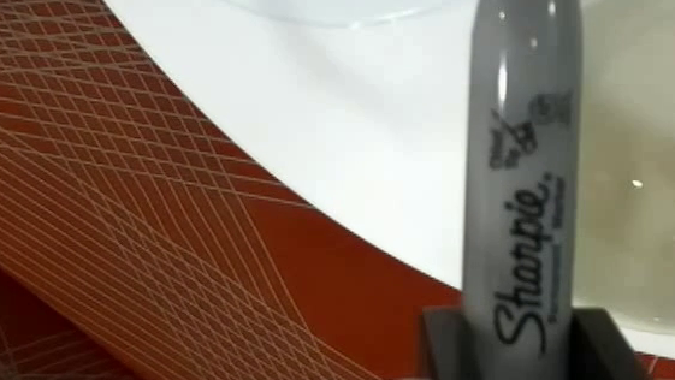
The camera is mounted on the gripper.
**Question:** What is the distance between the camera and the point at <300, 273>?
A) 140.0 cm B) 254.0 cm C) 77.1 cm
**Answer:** C

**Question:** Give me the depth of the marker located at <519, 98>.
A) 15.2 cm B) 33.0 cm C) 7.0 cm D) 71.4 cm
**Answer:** A

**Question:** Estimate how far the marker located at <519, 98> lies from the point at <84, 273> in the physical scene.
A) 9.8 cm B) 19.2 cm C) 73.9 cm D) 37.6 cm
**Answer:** C

